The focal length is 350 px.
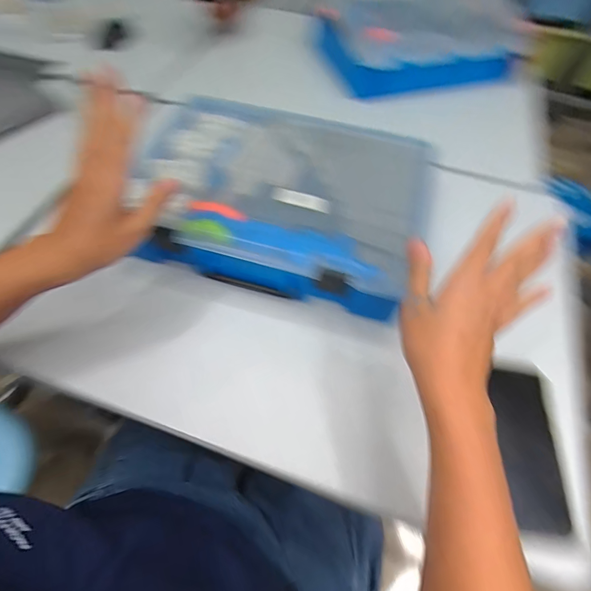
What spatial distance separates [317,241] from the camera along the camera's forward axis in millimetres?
375

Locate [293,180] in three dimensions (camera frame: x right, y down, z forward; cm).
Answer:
(-0.2, -14.1, 42.4)

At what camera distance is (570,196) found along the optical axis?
3.797ft

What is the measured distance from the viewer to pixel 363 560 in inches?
16.60

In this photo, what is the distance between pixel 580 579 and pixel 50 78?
1.003m

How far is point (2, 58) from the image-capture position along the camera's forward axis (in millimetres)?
642

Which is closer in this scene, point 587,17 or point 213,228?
point 213,228

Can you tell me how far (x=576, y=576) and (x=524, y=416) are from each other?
127mm

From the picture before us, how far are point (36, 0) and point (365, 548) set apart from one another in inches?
39.93

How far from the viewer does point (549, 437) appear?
340mm

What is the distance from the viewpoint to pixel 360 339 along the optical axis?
39.3 cm

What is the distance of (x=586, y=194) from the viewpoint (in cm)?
117.4

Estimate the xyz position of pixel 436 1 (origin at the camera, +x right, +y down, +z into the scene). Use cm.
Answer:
(27.5, -57.4, 67.6)

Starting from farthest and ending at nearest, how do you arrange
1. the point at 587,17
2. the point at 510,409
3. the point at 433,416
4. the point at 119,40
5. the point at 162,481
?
the point at 587,17
the point at 119,40
the point at 162,481
the point at 510,409
the point at 433,416

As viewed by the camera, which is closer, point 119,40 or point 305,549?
point 305,549

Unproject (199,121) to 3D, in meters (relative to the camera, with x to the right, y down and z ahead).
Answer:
(-0.134, -0.243, 0.484)

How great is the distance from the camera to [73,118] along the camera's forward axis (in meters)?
0.565

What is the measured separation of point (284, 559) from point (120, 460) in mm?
247

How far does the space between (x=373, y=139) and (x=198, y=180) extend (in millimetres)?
230

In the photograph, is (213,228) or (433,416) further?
(213,228)

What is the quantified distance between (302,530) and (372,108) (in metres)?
0.701

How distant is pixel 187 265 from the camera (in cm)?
43.9

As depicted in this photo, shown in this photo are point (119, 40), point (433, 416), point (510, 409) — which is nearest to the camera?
point (433, 416)
